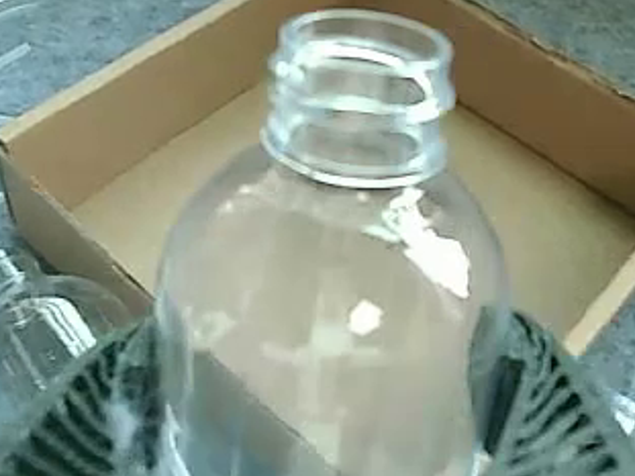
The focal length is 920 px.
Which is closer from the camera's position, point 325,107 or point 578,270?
point 325,107

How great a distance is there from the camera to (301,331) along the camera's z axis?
101mm

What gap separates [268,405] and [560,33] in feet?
0.997

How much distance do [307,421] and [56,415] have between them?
27 mm

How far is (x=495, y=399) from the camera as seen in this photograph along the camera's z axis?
114 mm

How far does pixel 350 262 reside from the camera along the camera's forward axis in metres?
0.100

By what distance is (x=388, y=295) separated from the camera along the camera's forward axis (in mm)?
101

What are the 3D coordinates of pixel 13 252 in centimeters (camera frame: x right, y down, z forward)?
(-9.0, 0.4, 27.8)

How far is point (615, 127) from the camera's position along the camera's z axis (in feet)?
0.959

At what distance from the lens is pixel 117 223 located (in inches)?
11.27

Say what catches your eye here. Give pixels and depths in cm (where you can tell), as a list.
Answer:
- box (182,56): 28.8 cm
- upright clear bottle (354,99)

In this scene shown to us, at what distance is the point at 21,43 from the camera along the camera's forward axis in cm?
33.3

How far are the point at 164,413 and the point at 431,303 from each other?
3.5cm

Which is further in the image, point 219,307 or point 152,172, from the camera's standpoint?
point 152,172

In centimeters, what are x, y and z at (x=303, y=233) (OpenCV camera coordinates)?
(-0.2, 0.0, 10.0)

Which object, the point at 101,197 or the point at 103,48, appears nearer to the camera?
the point at 101,197

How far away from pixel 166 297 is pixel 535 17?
0.301 metres

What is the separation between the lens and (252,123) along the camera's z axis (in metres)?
0.319
